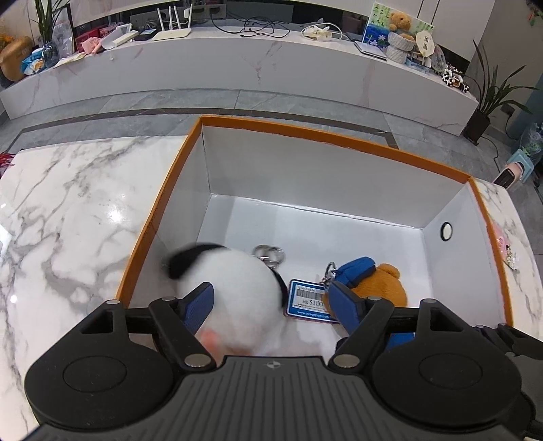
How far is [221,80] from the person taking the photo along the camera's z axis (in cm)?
112.5

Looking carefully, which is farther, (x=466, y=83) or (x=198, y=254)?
(x=466, y=83)

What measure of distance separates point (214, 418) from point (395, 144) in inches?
50.34

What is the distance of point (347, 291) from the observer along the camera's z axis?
0.124 m

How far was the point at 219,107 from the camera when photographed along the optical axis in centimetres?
108.1

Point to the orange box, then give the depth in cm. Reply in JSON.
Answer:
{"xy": [325, 135], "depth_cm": 21.1}

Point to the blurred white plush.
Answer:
(237, 292)

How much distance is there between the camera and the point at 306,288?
0.818 ft

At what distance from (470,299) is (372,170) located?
0.172 metres

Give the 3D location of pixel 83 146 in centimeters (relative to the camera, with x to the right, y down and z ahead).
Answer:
(-33.7, -14.3, 34.1)

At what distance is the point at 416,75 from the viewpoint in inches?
39.20

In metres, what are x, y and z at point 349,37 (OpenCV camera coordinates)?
(0.431, -1.071, 1.086)

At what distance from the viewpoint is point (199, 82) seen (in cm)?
112.5

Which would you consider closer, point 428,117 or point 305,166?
point 305,166

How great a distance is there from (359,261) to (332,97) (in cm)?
123.6

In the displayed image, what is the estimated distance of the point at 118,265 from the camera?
0.800 ft

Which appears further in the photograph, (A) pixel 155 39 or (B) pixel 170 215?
(A) pixel 155 39

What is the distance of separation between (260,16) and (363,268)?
146.6 cm

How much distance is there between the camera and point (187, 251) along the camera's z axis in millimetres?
186
